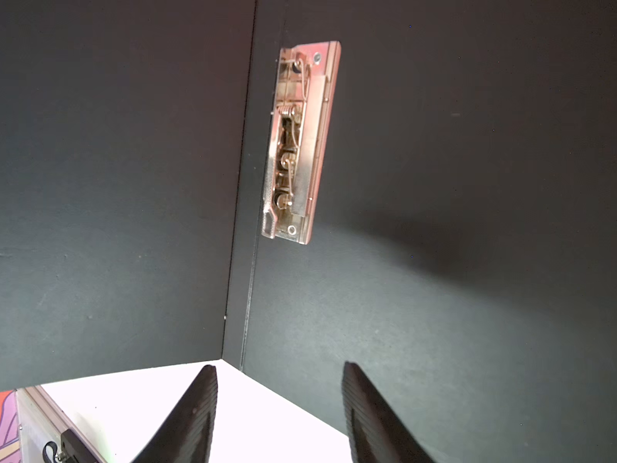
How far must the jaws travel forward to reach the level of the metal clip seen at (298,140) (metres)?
0.088 m.

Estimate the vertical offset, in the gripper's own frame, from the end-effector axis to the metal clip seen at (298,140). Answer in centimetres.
6.5 cm up.

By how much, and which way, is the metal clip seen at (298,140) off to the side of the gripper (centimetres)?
1.3 cm right.

